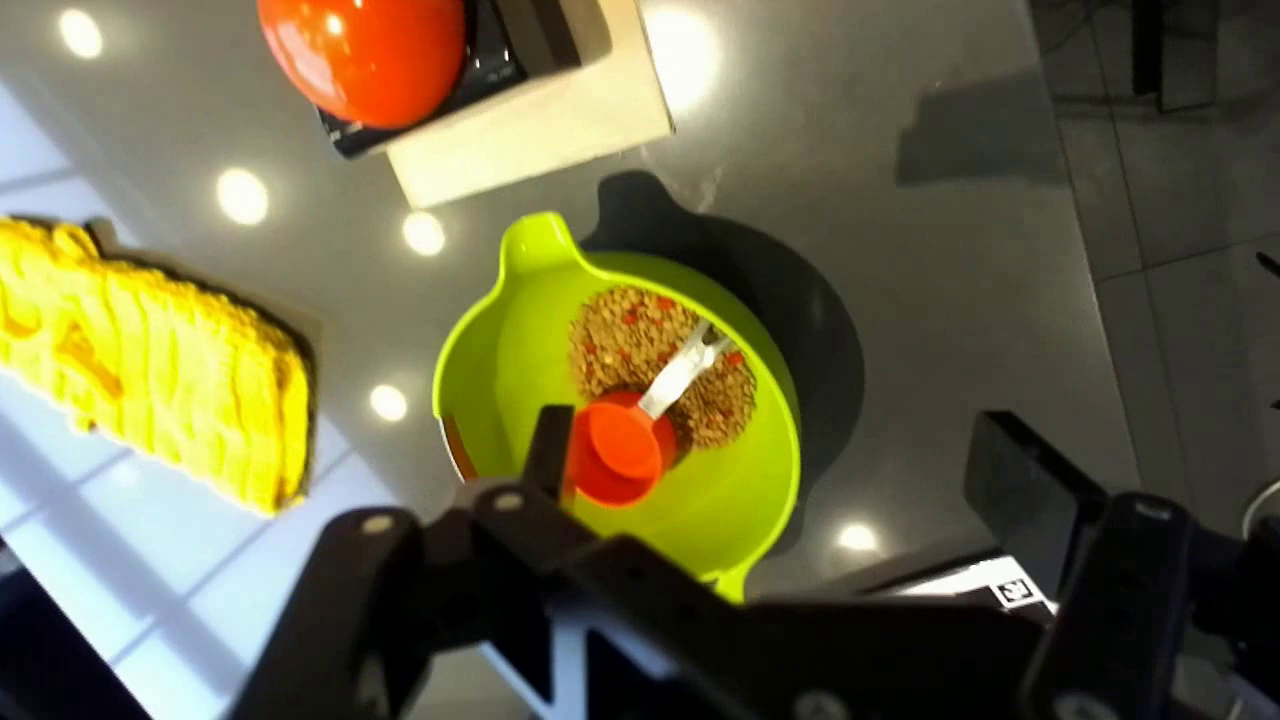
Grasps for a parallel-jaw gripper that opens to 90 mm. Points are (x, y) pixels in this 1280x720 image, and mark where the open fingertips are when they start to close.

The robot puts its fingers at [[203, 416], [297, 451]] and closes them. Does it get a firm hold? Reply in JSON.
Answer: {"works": false, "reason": "slips"}

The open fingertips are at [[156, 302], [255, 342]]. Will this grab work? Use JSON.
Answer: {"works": false, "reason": "finger_hits_object"}

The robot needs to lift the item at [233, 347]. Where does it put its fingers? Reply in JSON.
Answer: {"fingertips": [[197, 362], [294, 399]]}

